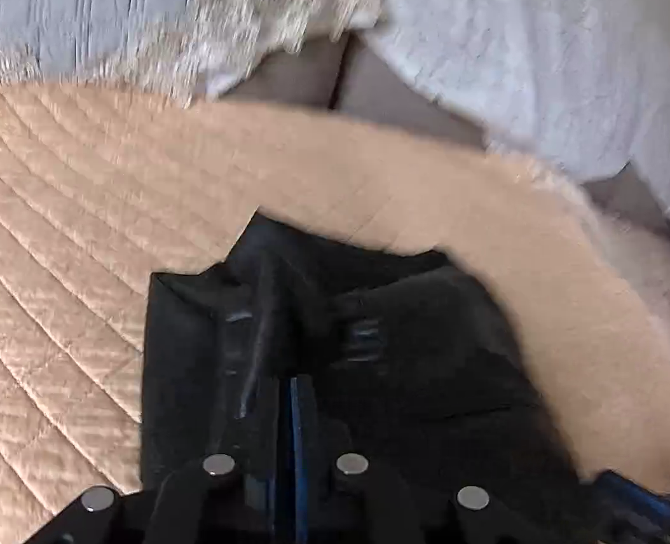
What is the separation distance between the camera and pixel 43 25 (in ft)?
0.900

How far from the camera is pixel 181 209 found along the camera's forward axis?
0.280m

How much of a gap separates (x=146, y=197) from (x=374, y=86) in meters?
0.363

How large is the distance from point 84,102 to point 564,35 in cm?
72.9

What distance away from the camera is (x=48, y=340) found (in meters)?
0.162

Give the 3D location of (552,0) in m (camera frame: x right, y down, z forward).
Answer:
(0.389, -0.454, 0.466)

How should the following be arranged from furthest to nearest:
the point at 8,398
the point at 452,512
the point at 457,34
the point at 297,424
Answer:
the point at 457,34 → the point at 8,398 → the point at 297,424 → the point at 452,512

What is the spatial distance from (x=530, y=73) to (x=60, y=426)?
0.691 meters

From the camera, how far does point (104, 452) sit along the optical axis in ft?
0.443

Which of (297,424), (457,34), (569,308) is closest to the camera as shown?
(297,424)

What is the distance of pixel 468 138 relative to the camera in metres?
0.544

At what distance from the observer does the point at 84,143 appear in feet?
0.985

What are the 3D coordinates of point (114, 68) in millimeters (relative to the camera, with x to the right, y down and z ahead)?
(-233, -229, 337)

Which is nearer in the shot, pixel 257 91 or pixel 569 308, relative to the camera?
pixel 569 308

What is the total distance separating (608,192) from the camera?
736mm

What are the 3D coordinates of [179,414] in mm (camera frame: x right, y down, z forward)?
(-58, 55, 134)

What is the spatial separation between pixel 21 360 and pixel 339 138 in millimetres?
401

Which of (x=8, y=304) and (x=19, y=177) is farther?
(x=19, y=177)

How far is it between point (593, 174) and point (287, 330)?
2.596 feet

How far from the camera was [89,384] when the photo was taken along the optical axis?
0.155 m

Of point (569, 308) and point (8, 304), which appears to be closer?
point (8, 304)

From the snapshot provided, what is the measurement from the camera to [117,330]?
18.5cm

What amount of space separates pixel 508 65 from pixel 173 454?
2.057 feet
